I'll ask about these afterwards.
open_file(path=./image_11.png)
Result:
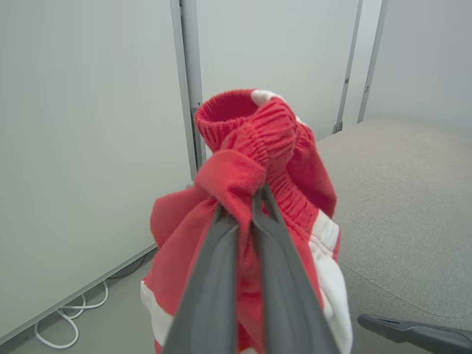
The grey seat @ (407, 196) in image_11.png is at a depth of 0.508 metres.
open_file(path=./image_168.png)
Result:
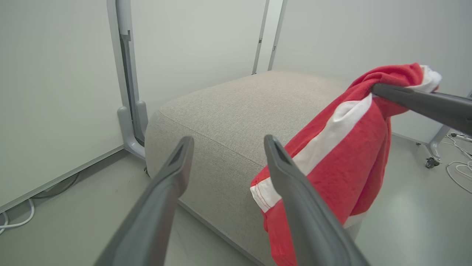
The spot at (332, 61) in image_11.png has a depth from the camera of 1.191 metres.
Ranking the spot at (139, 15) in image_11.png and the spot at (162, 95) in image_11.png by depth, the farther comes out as the spot at (162, 95) in image_11.png.
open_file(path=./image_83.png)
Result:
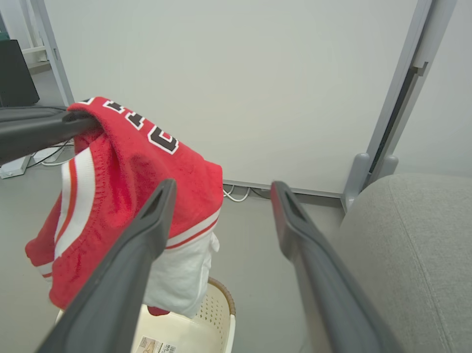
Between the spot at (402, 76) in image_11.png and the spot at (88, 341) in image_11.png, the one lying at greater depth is the spot at (402, 76) in image_11.png.
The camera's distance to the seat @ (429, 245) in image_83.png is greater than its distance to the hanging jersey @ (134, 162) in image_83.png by 0.180 metres.
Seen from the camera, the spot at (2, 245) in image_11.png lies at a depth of 0.529 metres.
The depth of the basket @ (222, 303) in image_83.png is 0.458 metres.
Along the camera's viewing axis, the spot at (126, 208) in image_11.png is 0.714 metres out.
